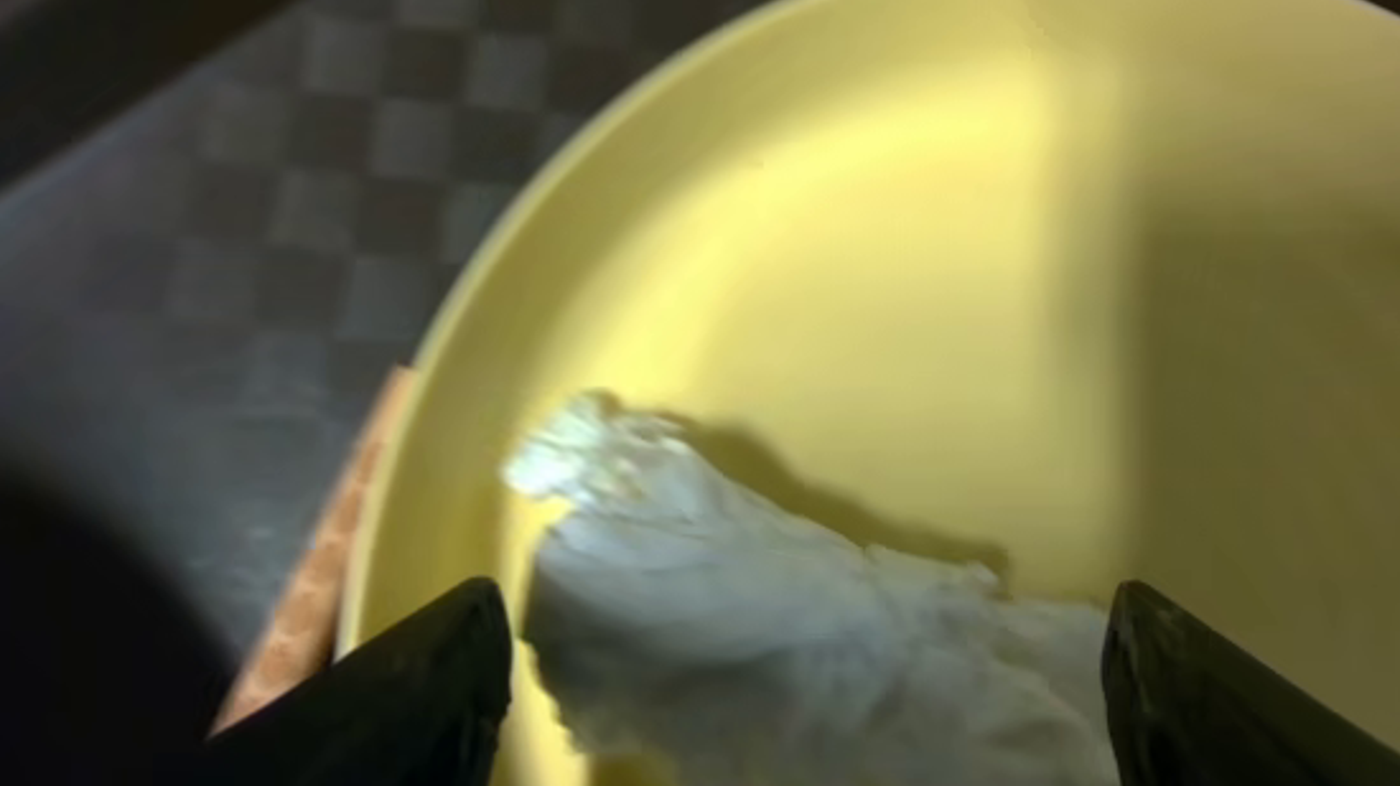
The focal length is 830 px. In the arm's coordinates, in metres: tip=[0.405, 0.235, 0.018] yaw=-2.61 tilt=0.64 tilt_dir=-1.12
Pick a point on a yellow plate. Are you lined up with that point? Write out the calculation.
Yellow plate: at (1078, 237)
Spot straight below the gripper: (789, 638)
Error right in the image ≈ 0.045 m
Error up in the image ≈ 0.059 m
Image right, in the arm's axes = (cos(yaw), sin(yaw)) = (cos(-2.61), sin(-2.61)) = (-0.862, -0.507)
Image up, in the arm's axes = (-sin(yaw), cos(yaw)) = (0.507, -0.862)
Move = error right · image right + error up · image up = 0.045 · (-0.862, -0.507) + 0.059 · (0.507, -0.862) = (-0.009, -0.074) m
Target = tip + move = (0.405, 0.235) + (-0.009, -0.074) = (0.396, 0.161) m
Length of the move = √((-0.009)² + (-0.074)²) = 0.075 m
Lined up (within 0.02 m)? 0.075 ≥ 0.02, so no
